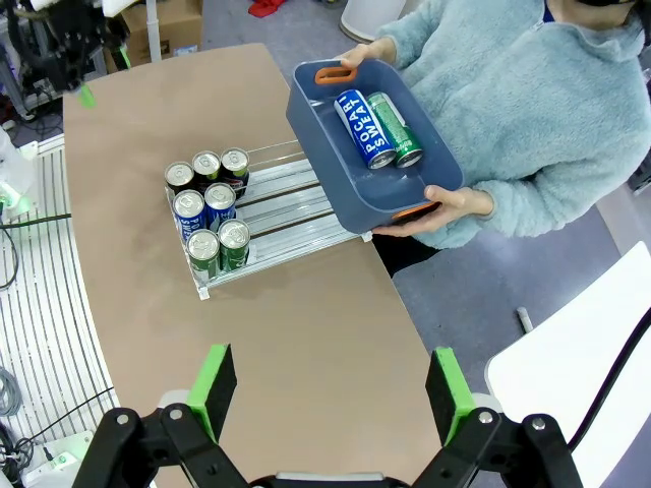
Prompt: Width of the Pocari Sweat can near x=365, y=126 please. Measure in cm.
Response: 4.8 centimeters

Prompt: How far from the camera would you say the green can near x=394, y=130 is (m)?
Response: 0.566 meters

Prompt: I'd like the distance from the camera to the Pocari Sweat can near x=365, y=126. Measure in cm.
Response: 55.7 centimeters

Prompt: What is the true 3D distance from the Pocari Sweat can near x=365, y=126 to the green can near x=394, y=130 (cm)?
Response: 4.8 centimeters

